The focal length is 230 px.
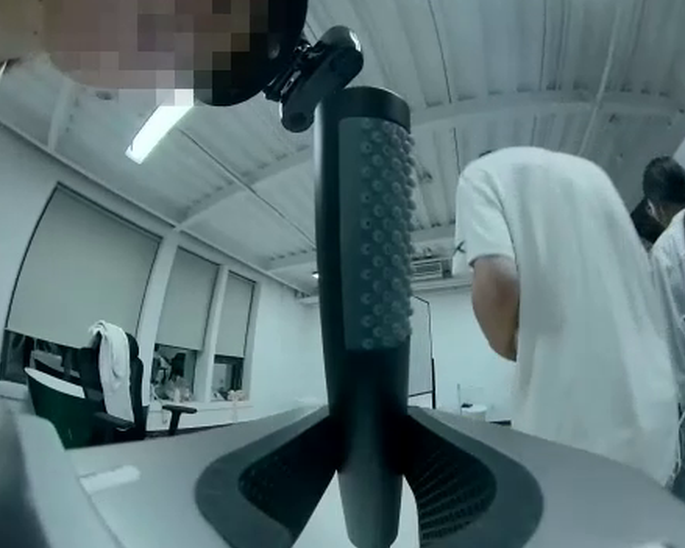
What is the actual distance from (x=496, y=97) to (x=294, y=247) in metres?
3.21

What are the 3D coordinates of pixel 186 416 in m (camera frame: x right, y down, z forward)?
(-2.231, 1.897, 2.697)

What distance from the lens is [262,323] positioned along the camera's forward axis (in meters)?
4.25

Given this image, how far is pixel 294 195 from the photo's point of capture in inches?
105.87

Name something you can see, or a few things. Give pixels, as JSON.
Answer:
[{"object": "handle", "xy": [361, 419]}]

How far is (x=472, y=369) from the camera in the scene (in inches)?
132.33

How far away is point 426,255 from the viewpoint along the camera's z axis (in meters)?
3.68

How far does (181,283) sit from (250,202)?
5.334 ft

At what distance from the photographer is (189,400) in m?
2.87

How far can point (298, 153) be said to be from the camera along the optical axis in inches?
81.89

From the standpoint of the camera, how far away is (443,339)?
3759mm

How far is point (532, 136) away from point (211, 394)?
517.5 centimetres

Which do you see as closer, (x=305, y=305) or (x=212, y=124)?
(x=212, y=124)

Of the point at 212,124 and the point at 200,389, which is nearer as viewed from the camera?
the point at 212,124

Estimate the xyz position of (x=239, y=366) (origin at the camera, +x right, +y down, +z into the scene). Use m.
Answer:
(-1.886, 1.615, 3.956)

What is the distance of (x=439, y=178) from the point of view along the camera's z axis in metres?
2.25

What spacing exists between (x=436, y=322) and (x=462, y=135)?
121.49 inches

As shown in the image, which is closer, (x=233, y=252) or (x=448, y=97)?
(x=448, y=97)
